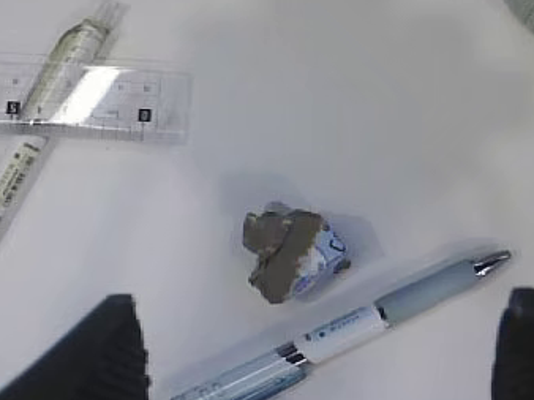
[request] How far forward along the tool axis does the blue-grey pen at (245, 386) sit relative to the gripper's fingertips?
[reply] 0.124 m.
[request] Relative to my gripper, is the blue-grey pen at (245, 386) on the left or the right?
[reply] Left.
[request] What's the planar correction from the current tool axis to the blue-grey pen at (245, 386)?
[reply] 0.024 m left, 0.123 m down.
